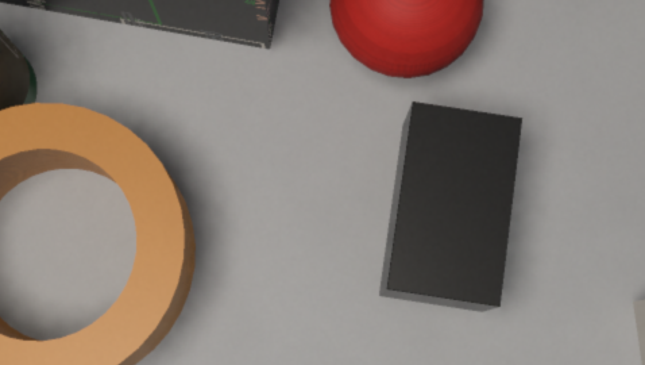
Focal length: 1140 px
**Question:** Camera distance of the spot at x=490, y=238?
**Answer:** about 18 inches

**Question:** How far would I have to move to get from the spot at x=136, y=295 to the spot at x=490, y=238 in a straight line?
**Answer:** about 6 inches

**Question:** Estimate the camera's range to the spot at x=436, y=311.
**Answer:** about 20 inches

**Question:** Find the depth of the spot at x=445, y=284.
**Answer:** about 18 inches

